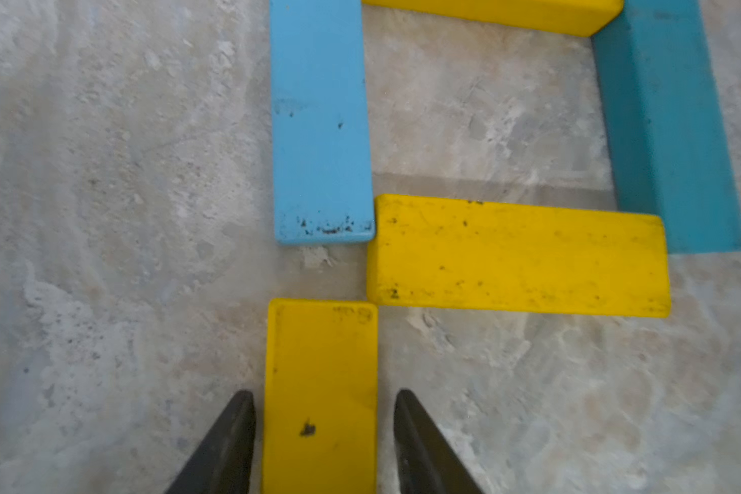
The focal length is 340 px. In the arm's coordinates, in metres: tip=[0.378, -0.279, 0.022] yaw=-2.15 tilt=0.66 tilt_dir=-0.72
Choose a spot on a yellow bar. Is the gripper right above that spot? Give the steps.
Yellow bar: at (320, 362)
Going straight down, the gripper lands at: (326, 402)
Gap right in the image ≈ -0.002 m
Gap up in the image ≈ 0.012 m
Image right, in the arm's axes = (cos(yaw), sin(yaw)) = (cos(-2.15), sin(-2.15)) = (-0.547, -0.837)
Image up, in the arm's axes = (-sin(yaw), cos(yaw)) = (0.837, -0.547)
Move = gap right × image right + gap up × image up = -0.002 × (-0.547, -0.837) + 0.012 × (0.837, -0.547) = (0.011, -0.005) m
Goal = tip + move = (0.378, -0.279) + (0.011, -0.005) = (0.389, -0.284) m
Distance to move = √(0.011² + (-0.005)²) = 0.012 m
Lined up (within 0.02 m)? 0.012 < 0.02, so yes
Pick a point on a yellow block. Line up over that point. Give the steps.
Yellow block: at (455, 254)
Going straight down, the gripper lands at: (326, 402)
Gap right in the image ≈ 0.037 m
Gap up in the image ≈ 0.039 m
Image right, in the arm's axes = (cos(yaw), sin(yaw)) = (cos(-2.15), sin(-2.15)) = (-0.547, -0.837)
Image up, in the arm's axes = (-sin(yaw), cos(yaw)) = (0.837, -0.547)
Move = gap right × image right + gap up × image up = 0.037 × (-0.547, -0.837) + 0.039 × (0.837, -0.547) = (0.012, -0.052) m
Goal = tip + move = (0.378, -0.279) + (0.012, -0.052) = (0.390, -0.331) m
Distance to move = √(0.012² + (-0.052)²) = 0.053 m
Lined up before the move (within 0.02 m)? 0.053 ≥ 0.02, so no
